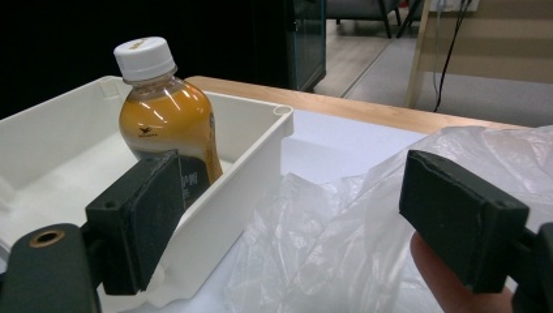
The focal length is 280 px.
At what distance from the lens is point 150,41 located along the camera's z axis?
6.48 inches

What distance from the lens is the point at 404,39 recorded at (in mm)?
2774

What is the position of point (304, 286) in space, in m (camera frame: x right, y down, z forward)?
(0.020, 0.090, 0.197)

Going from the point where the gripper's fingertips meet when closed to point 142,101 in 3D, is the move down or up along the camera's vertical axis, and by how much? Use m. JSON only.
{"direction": "up", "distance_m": 0.041}

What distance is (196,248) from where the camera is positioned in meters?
0.19

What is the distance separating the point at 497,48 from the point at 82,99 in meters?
1.43

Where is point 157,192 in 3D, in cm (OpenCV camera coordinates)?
(-3.4, 1.0, 8.1)

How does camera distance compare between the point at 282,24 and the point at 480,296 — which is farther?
the point at 282,24

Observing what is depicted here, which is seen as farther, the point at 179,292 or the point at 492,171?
the point at 492,171

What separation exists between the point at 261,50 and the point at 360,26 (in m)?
2.47

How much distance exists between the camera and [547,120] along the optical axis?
1.48 m

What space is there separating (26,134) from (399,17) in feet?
12.11

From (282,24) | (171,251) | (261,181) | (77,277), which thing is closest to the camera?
(77,277)

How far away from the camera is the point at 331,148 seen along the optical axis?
34.7cm

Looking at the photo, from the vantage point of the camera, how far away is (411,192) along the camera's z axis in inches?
3.62

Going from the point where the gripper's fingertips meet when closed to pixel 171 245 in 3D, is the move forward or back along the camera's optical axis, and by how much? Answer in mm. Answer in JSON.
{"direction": "forward", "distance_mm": 50}

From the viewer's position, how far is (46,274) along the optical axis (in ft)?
0.16

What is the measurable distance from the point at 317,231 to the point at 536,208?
18.4 centimetres

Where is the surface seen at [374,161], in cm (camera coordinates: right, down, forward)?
(11.2, 0.4, 31.7)

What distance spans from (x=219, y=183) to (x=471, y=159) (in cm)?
27.1

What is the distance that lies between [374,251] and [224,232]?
11.4 cm

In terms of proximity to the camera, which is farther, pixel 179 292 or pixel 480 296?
pixel 179 292

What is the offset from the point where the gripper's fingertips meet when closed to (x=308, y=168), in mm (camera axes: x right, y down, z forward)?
(28, 5, 208)

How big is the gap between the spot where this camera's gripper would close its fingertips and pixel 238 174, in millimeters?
103

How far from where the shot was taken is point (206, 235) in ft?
0.64

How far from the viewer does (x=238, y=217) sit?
23.1 centimetres

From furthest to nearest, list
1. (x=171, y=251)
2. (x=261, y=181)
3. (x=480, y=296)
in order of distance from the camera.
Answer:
(x=261, y=181), (x=171, y=251), (x=480, y=296)
